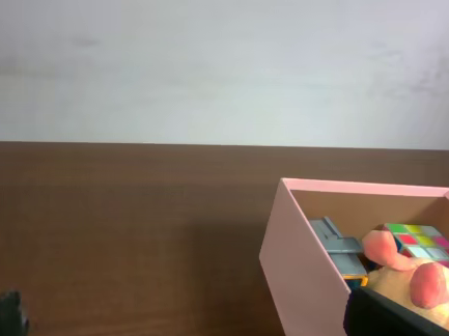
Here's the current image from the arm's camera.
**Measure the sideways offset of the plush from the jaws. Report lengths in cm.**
right by 16.9

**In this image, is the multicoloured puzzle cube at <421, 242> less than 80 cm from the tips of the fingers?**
Yep.

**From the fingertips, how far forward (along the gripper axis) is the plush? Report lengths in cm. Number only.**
10.0

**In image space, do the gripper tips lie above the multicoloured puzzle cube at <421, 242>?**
Nope.

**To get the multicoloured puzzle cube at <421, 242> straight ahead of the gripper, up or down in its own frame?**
down

